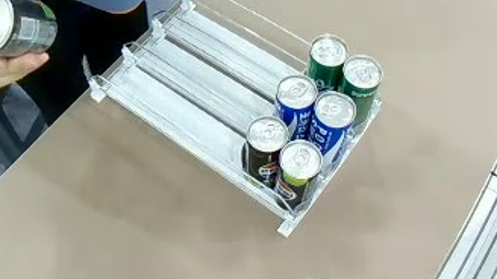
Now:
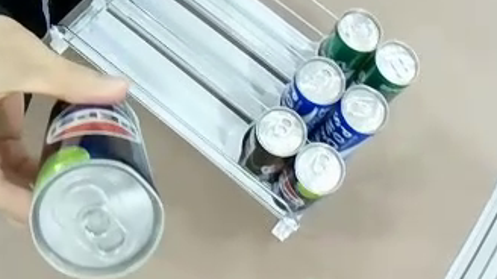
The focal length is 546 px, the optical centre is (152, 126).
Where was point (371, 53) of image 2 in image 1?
[340, 67]
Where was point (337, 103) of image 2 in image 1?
[310, 107]
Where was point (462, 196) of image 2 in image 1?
[453, 191]
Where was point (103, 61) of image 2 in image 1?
[133, 104]
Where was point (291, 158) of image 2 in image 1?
[276, 153]
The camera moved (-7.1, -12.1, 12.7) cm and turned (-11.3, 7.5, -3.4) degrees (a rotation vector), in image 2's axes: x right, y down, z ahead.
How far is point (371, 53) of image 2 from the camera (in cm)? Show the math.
Match in image 1: (340, 67)
Lens distortion: too large to triangulate
Depth ≈ 55.1 cm
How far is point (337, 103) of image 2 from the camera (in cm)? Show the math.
Match in image 1: (310, 107)
Lens distortion: too large to triangulate
Depth ≈ 53.5 cm
